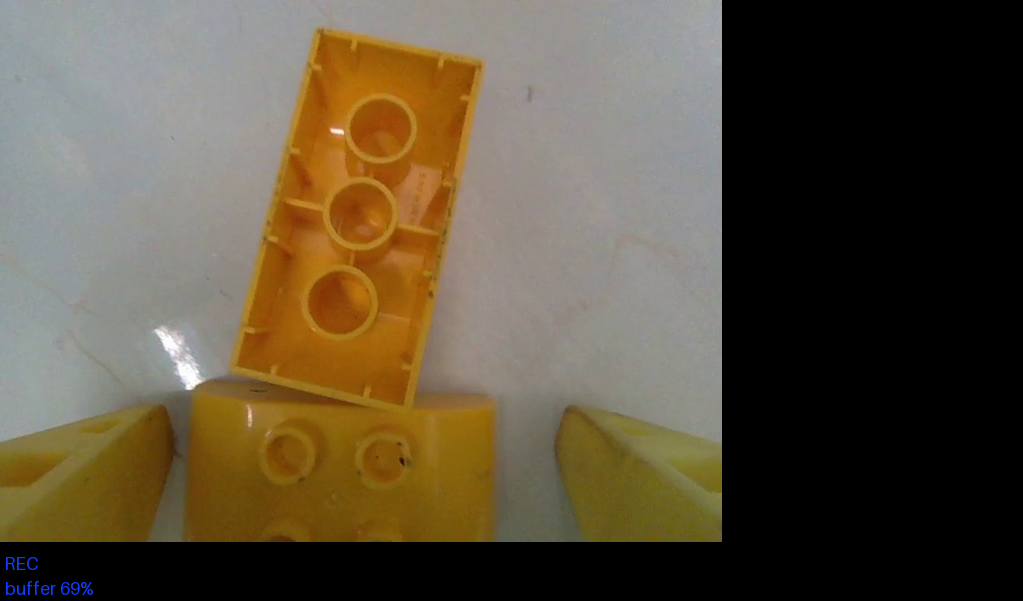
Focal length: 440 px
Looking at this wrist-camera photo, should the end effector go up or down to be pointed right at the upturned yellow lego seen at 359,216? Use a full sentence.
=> For pointing at the upturned yellow lego seen at 359,216, the required shift in the wrist image is up.
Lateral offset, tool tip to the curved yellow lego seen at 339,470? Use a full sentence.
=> Measured left/right from the fingertips, the curved yellow lego seen at 339,470 sits 0.5 centimetres to the left.
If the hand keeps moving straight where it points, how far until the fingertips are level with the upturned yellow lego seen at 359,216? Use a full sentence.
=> The upturned yellow lego seen at 359,216 lies ahead of the gripper tips, along the gripper axis, by 1.7 centimetres.
